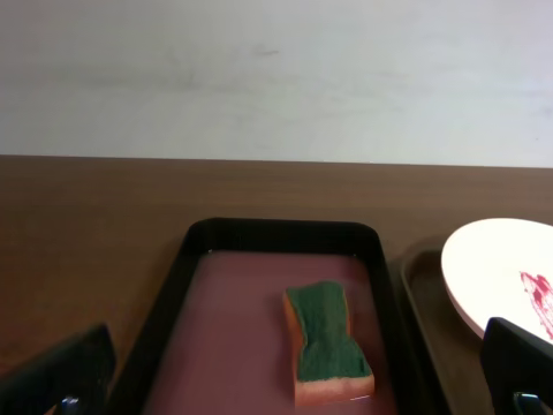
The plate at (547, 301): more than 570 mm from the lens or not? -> No.
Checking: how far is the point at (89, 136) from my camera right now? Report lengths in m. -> 0.638 m.
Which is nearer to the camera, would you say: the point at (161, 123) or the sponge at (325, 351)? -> The sponge at (325, 351).
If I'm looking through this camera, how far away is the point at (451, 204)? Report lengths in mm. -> 510 mm.
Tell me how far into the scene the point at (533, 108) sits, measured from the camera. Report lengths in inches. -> 22.6 in.
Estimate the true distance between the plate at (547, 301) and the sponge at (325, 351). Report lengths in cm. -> 21.9 cm.
